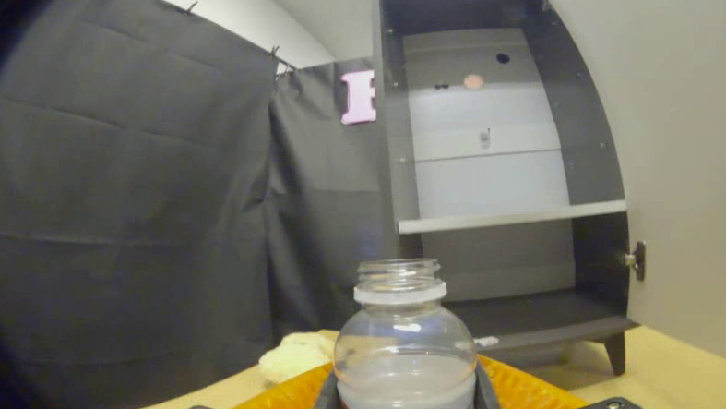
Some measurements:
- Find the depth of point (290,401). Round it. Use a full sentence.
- From the lens, point (290,401) is about 0.10 m away.
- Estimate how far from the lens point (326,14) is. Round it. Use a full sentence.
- The picture puts point (326,14) at a depth of 2.36 m.
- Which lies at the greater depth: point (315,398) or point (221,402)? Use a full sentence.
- Seen from the camera, of point (315,398) and point (221,402) the further one is point (221,402).
